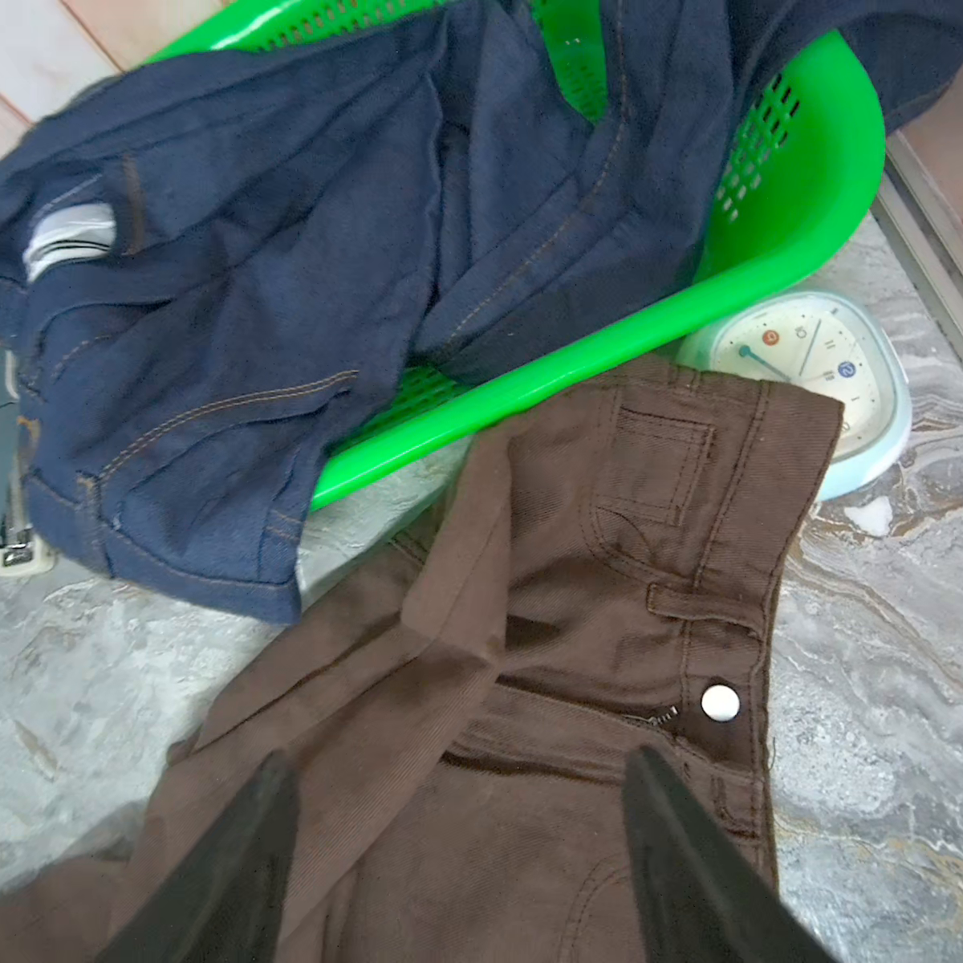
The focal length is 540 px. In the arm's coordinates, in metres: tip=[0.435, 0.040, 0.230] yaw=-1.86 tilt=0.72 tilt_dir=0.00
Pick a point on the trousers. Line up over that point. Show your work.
Trousers: at (527, 644)
Where the gripper would land: (539, 660)
Error right in the picture ≈ -0.006 m
Error up in the picture ≈ 0.007 m
Picture right, in the arm's axes = (cos(yaw), sin(yaw)) = (cos(-1.86), sin(-1.86)) = (-0.285, -0.958)
Picture up, in the arm's axes = (-sin(yaw), cos(yaw)) = (0.958, -0.285)
Move = error right · picture right + error up · picture up = -0.006 · (-0.285, -0.958) + 0.007 · (0.958, -0.285) = (0.008, 0.004) m
Goal = tip + move = (0.435, 0.040) + (0.008, 0.004) = (0.443, 0.044) m
Distance to move = √(0.008² + 0.004²) = 0.009 m
Lined up before the move (within 0.02 m)? 0.009 < 0.02, so yes
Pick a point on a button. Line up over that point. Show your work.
Button: at (720, 700)
Where the gripper would land: (539, 660)
Error right in the picture ≈ 0.085 m
Error up in the picture ≈ -0.016 m
Picture right, in the arm's axes = (cos(yaw), sin(yaw)) = (cos(-1.86), sin(-1.86)) = (-0.285, -0.958)
Picture up, in the arm's axes = (-sin(yaw), cos(yaw)) = (0.958, -0.285)
Move = error right · picture right + error up · picture up = 0.085 · (-0.285, -0.958) + (-0.016) · (0.958, -0.285) = (-0.040, -0.077) m
Goal = tip + move = (0.435, 0.040) + (-0.040, -0.077) = (0.395, -0.037) m
Distance to move = √((-0.040)² + (-0.077)²) = 0.087 m
Lined up before the move (within 0.02 m)? 0.087 ≥ 0.02, so no
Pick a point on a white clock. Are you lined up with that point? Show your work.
White clock: at (806, 339)
Where the gripper would land: (539, 660)
Error right in the picture ≈ 0.139 m
Error up in the picture ≈ 0.148 m
Picture right, in the arm's axes = (cos(yaw), sin(yaw)) = (cos(-1.86), sin(-1.86)) = (-0.285, -0.958)
Picture up, in the arm's axes = (-sin(yaw), cos(yaw)) = (0.958, -0.285)
Move = error right · picture right + error up · picture up = 0.139 · (-0.285, -0.958) + 0.148 · (0.958, -0.285) = (0.102, -0.175) m
Goal = tip + move = (0.435, 0.040) + (0.102, -0.175) = (0.537, -0.135) m
Distance to move = √(0.102² + (-0.175)²) = 0.203 m
Lined up (within 0.02 m)? 0.203 ≥ 0.02, so no
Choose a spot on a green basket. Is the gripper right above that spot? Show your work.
Green basket: at (806, 162)
Where the gripper would land: (539, 660)
Error right in the picture ≈ 0.127 m
Error up in the picture ≈ 0.201 m
Picture right, in the arm's axes = (cos(yaw), sin(yaw)) = (cos(-1.86), sin(-1.86)) = (-0.285, -0.958)
Picture up, in the arm's axes = (-sin(yaw), cos(yaw)) = (0.958, -0.285)
Move = error right · picture right + error up · picture up = 0.127 · (-0.285, -0.958) + 0.201 · (0.958, -0.285) = (0.156, -0.179) m
Goal = tip + move = (0.435, 0.040) + (0.156, -0.179) = (0.591, -0.139) m
Distance to move = √(0.156² + (-0.179)²) = 0.237 m
Lined up (within 0.02 m)? 0.237 ≥ 0.02, so no
